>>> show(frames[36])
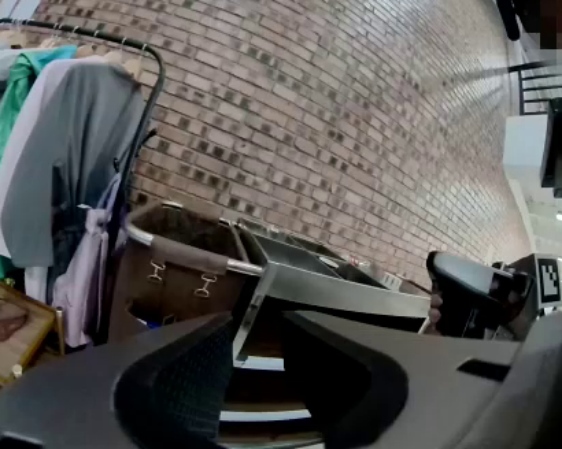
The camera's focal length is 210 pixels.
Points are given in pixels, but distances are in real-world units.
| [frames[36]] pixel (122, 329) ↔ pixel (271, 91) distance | 1018 mm |
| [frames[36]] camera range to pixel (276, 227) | 989 mm |
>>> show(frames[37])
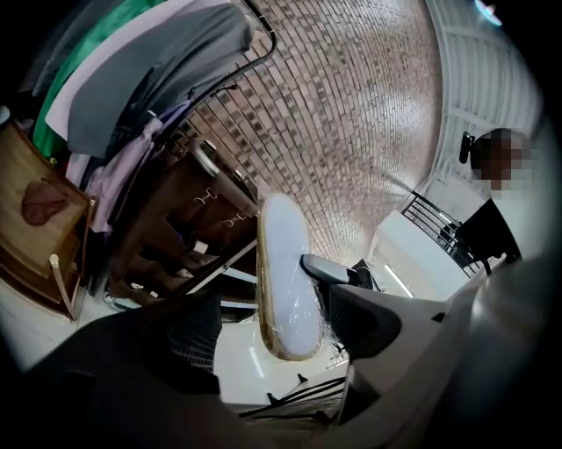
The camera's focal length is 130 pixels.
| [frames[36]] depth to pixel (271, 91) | 816 mm |
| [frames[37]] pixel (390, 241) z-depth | 2466 mm |
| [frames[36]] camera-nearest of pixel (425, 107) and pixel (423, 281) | pixel (425, 107) |
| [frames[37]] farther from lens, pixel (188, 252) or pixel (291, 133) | pixel (291, 133) |
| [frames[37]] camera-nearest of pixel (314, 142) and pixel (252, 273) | pixel (252, 273) |
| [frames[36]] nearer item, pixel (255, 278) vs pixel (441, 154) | pixel (255, 278) |
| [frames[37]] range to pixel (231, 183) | 305 mm |
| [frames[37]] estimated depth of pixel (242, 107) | 564 mm |
